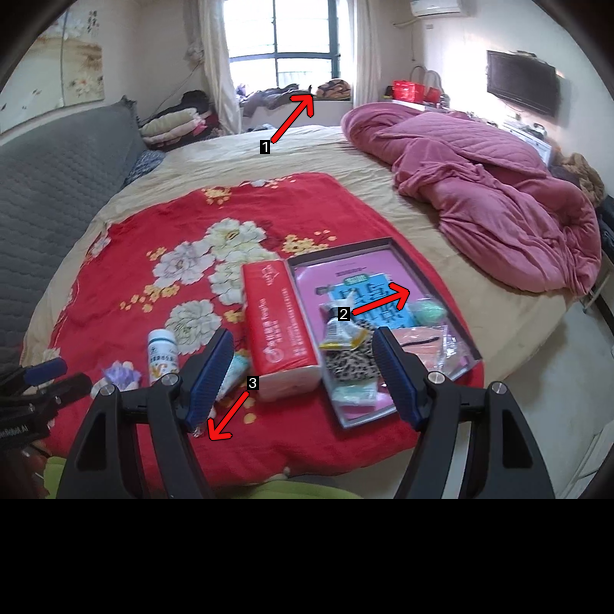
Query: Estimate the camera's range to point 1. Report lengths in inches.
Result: about 94 inches
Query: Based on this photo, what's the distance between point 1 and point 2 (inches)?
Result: about 117 inches
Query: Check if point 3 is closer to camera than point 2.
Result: yes
